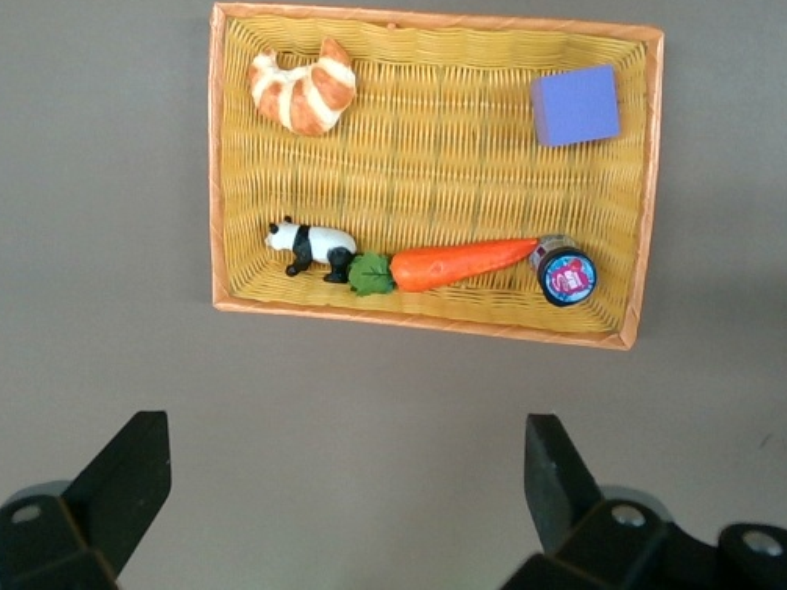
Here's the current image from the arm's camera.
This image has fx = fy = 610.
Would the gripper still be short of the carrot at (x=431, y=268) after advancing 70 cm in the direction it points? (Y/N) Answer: N
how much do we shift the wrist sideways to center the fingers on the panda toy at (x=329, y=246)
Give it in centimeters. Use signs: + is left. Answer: +4.5
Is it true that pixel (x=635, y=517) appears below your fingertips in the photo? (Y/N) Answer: Y
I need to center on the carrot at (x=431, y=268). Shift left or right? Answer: right
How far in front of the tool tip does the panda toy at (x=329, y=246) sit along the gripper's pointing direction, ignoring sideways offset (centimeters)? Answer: 42.6
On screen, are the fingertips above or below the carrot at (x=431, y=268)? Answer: below
